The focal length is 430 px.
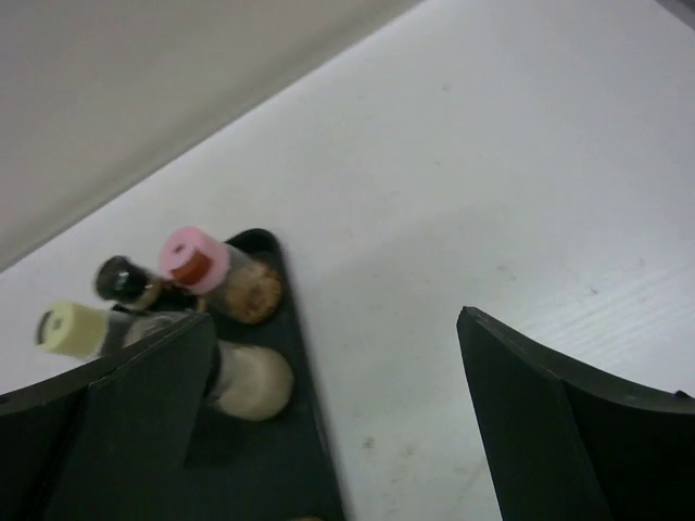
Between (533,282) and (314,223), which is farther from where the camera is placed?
(314,223)

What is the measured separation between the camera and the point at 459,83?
428 mm

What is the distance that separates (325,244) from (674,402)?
1.190 feet

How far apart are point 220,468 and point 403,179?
0.311 m

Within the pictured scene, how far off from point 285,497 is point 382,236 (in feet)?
0.772

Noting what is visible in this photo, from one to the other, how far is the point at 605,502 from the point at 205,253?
31.3 centimetres

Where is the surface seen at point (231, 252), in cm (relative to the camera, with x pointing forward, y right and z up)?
(36.3, -10.0, 1.0)

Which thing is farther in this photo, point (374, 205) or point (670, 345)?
point (374, 205)

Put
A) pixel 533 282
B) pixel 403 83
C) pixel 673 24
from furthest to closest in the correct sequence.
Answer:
pixel 403 83 > pixel 673 24 > pixel 533 282

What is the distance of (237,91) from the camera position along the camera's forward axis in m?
0.544

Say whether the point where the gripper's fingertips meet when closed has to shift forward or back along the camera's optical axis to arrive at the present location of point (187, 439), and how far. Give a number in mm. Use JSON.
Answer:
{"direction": "back", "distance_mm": 26}

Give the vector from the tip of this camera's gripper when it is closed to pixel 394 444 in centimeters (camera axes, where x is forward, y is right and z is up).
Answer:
(17.2, 3.9, -11.7)

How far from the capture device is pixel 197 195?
0.530 metres

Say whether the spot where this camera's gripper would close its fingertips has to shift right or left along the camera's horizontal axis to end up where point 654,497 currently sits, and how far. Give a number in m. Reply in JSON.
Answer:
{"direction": "right", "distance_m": 0.046}

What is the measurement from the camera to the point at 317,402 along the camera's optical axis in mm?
347

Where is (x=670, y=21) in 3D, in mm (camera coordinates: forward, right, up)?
(361, 274, 208)

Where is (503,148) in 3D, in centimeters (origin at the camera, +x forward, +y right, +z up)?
(38.0, 13.7, 10.4)

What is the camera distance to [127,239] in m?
0.555

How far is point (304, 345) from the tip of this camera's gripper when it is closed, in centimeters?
22.6

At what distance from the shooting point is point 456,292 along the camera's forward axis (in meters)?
0.347

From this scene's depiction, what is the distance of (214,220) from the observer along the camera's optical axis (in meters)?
0.499

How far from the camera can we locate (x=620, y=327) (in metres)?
0.290

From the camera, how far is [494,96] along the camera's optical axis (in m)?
0.406

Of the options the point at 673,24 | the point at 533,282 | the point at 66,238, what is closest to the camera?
the point at 533,282

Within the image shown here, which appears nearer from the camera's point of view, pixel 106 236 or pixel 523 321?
pixel 523 321

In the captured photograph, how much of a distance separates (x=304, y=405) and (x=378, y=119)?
11.67 inches

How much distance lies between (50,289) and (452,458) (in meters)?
0.573
